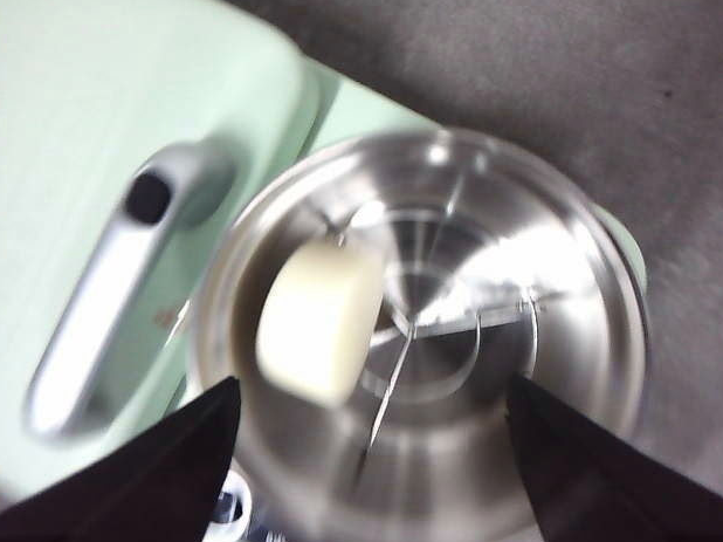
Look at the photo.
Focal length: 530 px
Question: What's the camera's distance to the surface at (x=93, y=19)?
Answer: about 223 mm

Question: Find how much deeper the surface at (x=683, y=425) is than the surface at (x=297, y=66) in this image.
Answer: about 88 mm

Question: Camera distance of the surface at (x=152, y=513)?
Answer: about 85 mm

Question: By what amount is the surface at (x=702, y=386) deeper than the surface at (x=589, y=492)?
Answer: about 216 mm

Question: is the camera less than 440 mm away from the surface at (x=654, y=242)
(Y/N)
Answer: Y

